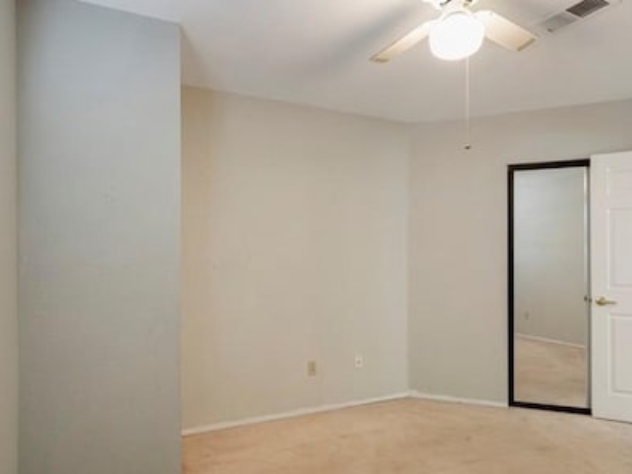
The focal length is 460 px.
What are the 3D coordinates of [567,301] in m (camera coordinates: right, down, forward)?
(2.13, 0.55, 3.87)

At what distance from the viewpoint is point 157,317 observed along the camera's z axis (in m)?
2.22

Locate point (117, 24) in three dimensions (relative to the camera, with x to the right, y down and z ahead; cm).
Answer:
(-95, -102, 218)

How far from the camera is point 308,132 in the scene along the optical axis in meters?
3.65

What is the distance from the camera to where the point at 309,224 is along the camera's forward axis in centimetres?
365

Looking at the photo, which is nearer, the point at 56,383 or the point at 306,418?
the point at 56,383

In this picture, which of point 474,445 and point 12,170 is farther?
point 474,445

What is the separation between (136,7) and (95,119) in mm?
570

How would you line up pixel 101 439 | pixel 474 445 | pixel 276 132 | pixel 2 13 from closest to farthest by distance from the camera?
pixel 2 13
pixel 101 439
pixel 474 445
pixel 276 132

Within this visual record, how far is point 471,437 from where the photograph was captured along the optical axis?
10.1ft

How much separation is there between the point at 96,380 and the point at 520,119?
3567 mm

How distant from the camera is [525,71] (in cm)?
295

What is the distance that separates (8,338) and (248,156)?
2.03m

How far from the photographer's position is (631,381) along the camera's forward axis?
339 cm

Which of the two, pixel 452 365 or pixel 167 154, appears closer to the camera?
pixel 167 154

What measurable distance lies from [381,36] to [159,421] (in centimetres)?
227

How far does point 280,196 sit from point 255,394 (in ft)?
4.94

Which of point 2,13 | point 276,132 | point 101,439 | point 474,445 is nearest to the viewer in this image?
point 2,13

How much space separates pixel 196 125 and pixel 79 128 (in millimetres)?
1210

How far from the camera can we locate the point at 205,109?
3272mm

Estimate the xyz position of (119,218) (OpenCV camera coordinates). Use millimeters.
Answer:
(-931, -87, 2151)

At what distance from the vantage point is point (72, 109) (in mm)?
2084

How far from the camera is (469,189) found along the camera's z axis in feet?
12.9
